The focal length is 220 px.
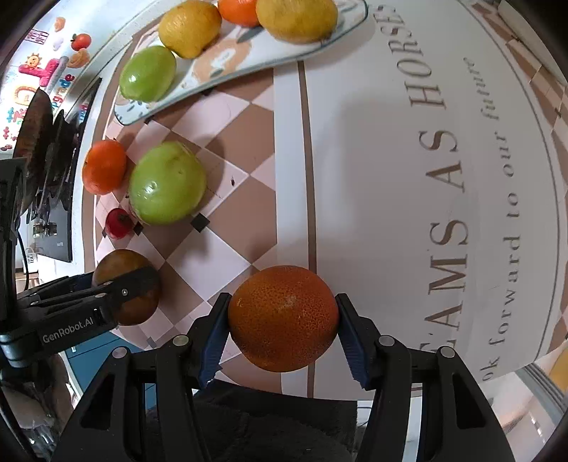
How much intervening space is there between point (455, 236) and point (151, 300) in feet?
0.747

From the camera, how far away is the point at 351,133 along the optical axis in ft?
0.397

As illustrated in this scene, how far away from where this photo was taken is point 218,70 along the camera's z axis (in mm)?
140

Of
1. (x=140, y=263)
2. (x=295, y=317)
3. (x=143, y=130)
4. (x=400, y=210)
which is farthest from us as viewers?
(x=143, y=130)

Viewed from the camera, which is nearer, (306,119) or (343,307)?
(343,307)

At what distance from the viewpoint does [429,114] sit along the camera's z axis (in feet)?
0.338

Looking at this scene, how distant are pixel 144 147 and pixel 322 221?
19.2cm

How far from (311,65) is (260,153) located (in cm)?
8.3

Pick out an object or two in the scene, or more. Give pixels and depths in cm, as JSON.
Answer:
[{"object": "dark orange", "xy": [282, 316], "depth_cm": 8.7}]

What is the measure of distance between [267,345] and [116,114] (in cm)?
26.2

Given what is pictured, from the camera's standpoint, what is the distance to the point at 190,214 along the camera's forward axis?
159 mm

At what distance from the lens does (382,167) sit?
0.116 meters

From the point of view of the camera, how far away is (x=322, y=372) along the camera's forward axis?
132mm

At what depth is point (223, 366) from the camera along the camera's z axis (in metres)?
0.157

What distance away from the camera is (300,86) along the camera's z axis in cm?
12.8

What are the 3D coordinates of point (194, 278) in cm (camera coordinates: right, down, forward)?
(-6.9, 2.9, 16.0)

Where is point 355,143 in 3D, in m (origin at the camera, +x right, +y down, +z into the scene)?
(0.045, -0.061, 0.121)

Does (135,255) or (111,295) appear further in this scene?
(135,255)
